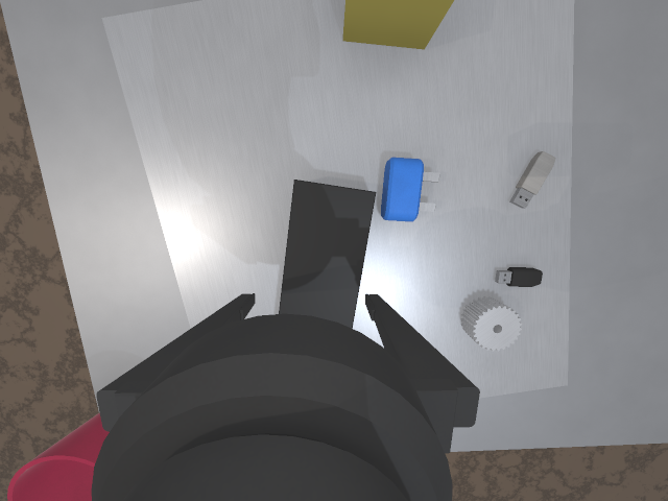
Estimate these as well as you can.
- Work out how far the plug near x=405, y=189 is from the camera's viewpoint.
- Looking through the camera, the plug near x=405, y=189 is about 17.7 cm away.
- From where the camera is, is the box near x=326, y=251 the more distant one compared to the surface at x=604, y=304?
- No
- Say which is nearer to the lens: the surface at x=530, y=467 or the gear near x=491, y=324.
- Comparing how far the surface at x=530, y=467 and the gear near x=491, y=324 are from the camera, the nearer is the gear near x=491, y=324.
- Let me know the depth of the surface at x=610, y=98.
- In this image, the depth of the surface at x=610, y=98 is roughly 19.1 cm.
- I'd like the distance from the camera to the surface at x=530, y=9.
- In this image, the depth of the surface at x=530, y=9 is roughly 17.8 cm.
